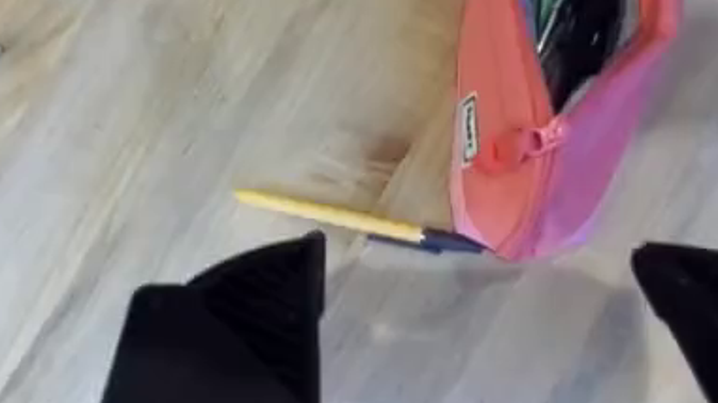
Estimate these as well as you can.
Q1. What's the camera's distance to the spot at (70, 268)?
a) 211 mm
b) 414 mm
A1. b)

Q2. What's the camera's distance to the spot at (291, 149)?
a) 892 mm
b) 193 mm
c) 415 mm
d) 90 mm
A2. c)

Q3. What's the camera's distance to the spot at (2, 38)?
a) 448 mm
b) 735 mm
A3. a)

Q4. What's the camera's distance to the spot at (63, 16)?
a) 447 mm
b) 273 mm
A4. a)

